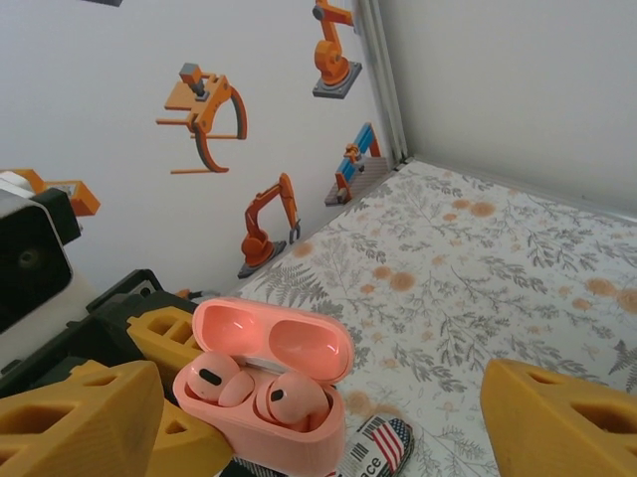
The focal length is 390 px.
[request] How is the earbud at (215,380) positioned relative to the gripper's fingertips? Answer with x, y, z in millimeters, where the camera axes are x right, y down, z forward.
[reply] (-34, 11, 31)
